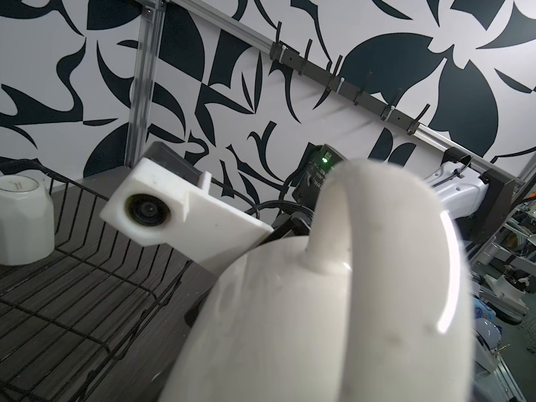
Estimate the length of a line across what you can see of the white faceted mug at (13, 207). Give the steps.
Real size ≈ 12.6 cm
Opposite edges: (12, 174), (17, 264)
Size in the image = √((17 − 12)² + (264 − 174)²) = 90 px
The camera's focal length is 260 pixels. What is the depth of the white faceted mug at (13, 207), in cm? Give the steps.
Depth = focal length × real size / size in the image = 260 × 12.6 / 90 = 36.4 cm
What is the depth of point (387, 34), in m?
0.607
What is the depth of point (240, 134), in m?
0.752
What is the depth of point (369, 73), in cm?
62.7
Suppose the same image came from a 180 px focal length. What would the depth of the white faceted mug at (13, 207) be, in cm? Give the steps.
Depth = focal length × real size / size in the image = 180 × 12.6 / 90 = 25.2 cm
